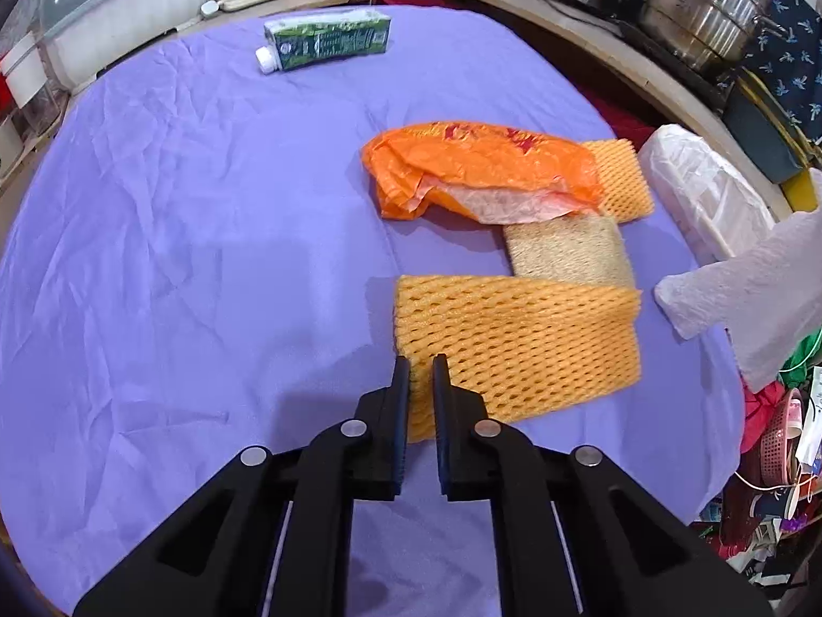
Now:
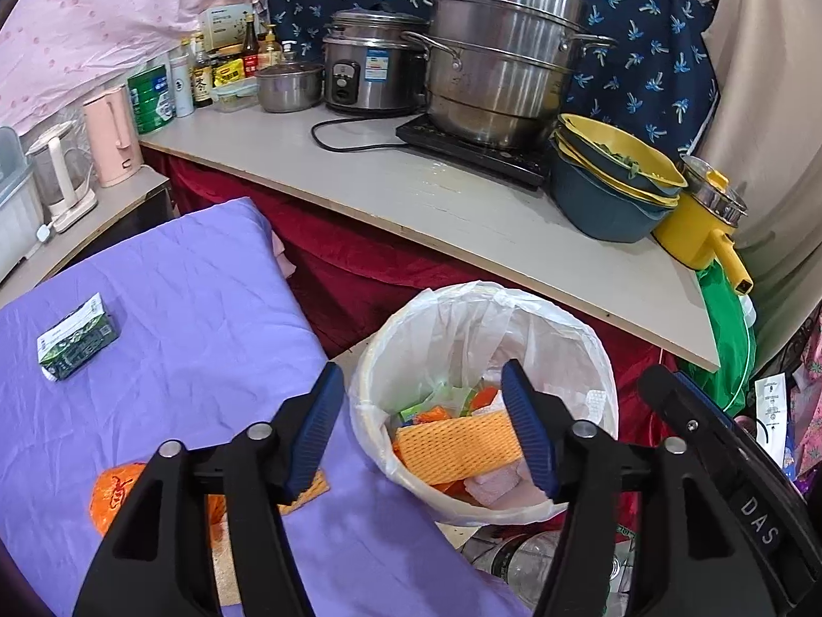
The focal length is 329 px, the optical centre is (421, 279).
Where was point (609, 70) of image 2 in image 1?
[766, 56]
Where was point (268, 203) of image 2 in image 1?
hidden
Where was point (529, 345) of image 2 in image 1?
[721, 203]
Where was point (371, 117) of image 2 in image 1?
[578, 7]
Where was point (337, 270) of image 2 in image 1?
hidden
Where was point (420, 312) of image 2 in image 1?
[672, 135]
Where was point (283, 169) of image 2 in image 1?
[529, 8]
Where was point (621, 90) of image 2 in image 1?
[773, 75]
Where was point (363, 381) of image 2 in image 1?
[660, 149]
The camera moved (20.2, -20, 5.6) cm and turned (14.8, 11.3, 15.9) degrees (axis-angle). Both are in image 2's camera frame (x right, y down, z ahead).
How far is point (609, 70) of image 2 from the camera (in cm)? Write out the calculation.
In image 1: (766, 56)
Lens distortion: too large to triangulate
Depth ~ 60.0 cm
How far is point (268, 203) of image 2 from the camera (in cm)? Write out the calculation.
In image 1: hidden, so can't triangulate
Depth ~ 57.1 cm
